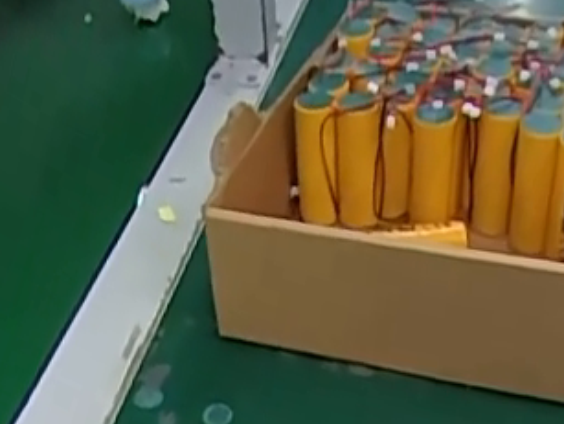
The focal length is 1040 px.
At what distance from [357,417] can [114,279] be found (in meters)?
0.15

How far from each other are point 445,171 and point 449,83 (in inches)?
1.77

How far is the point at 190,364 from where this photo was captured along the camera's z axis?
48.6 centimetres

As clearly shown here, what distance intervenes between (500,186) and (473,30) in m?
0.11

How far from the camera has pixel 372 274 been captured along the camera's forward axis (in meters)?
0.44

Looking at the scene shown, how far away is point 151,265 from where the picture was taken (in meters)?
0.55

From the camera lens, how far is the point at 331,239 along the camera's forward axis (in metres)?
0.43

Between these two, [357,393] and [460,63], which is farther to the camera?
[460,63]

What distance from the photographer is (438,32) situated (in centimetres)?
58.7

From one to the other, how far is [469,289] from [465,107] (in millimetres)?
115

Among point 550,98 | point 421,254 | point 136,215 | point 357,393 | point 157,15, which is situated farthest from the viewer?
point 157,15

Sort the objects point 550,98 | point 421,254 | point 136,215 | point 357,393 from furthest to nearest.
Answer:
point 136,215, point 550,98, point 357,393, point 421,254

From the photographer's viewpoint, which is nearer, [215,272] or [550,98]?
[215,272]

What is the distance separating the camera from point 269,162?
1.781ft

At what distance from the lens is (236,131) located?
47.6 cm

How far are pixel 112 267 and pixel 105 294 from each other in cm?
2.0

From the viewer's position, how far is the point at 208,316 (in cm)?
50.7

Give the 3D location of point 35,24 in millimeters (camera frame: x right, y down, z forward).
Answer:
(-307, -233, 1299)

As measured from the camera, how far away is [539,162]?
0.51 meters

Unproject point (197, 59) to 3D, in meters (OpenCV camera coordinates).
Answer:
(-0.067, -0.121, 0.829)

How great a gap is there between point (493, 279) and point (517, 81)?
0.507 ft

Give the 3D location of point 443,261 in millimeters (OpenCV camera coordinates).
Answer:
(66, 20, 422)

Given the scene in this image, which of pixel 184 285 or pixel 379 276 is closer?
pixel 379 276
